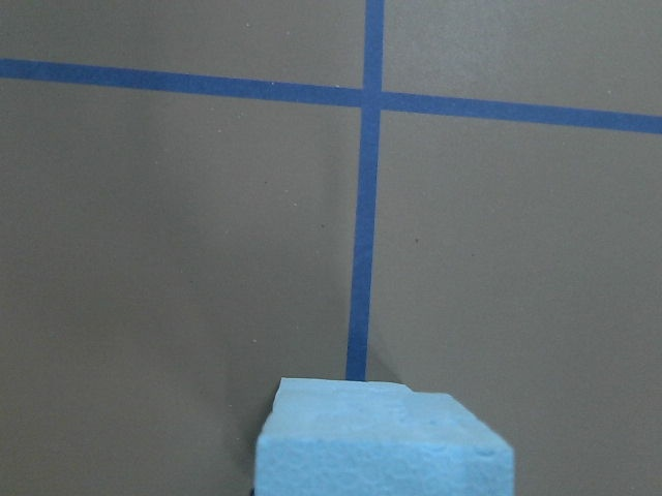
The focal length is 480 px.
| pixel 649,202 camera range (centimetres) | 25.7 |
| Euclidean distance pixel 534,333 to pixel 631,31 (centimetres) | 17.5 |
| range pixel 630,298 to pixel 430,251 (centimetres) | 11.0 |
| Euclidean distance pixel 485,42 to pixel 452,317 (centimetres) | 14.7 |
| distance from camera to pixel 631,31 (centimetres) | 26.2 |
| depth to pixel 485,42 (centimetres) | 25.6 |
